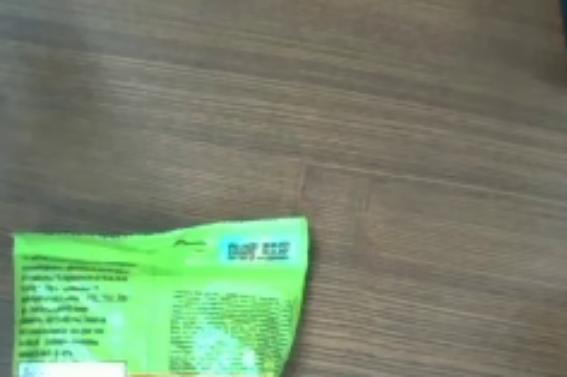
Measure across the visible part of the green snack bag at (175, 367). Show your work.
Actual span ≈ 12.1 cm
Endpoints: (13, 367), (282, 367)
Span in pixels = 282 - 13 = 269 px
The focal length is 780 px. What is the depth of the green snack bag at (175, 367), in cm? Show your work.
Distance from the camera = focal length * actual span / span in pixels = 780 * 12.1 / 269 = 35.1 cm
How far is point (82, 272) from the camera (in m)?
0.365
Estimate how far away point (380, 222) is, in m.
0.425
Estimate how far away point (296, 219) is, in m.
0.396
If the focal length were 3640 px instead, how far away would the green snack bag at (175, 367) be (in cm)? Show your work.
Distance from the camera = focal length * actual span / span in pixels = 3640 * 12.1 / 269 = 163.7 cm
